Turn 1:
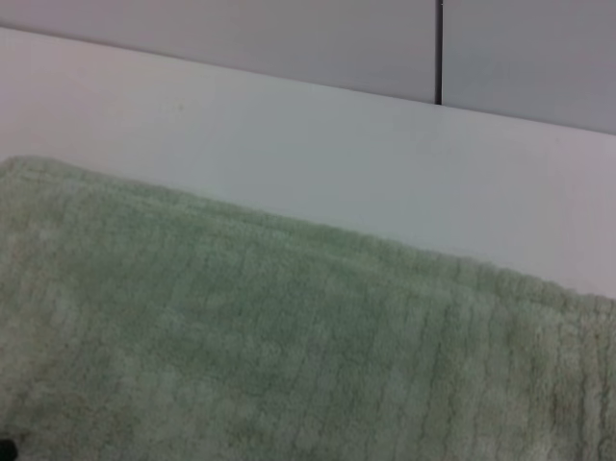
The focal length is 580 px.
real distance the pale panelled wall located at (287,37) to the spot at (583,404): 24 centimetres
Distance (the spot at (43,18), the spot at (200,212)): 24 centimetres
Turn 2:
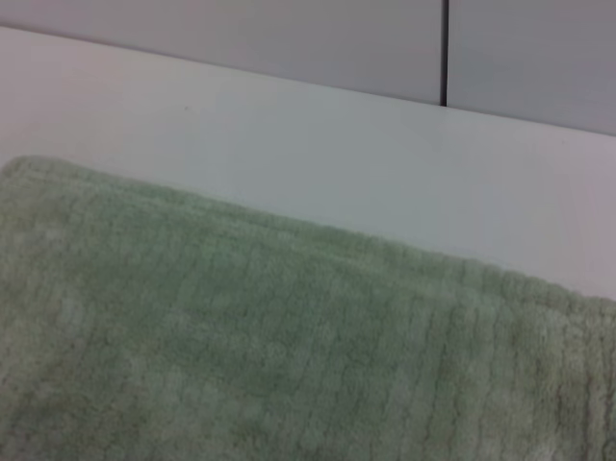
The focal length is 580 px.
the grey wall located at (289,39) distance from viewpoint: 34 centimetres
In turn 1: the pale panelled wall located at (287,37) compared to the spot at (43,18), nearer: the pale panelled wall located at (287,37)
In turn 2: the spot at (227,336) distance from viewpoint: 25 centimetres
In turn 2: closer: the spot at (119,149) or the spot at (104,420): the spot at (104,420)
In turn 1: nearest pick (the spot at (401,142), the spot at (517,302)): the spot at (517,302)
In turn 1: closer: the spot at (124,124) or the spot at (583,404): the spot at (583,404)
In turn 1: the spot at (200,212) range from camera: 30 centimetres
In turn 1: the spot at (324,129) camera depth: 33 centimetres
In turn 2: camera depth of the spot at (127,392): 24 centimetres
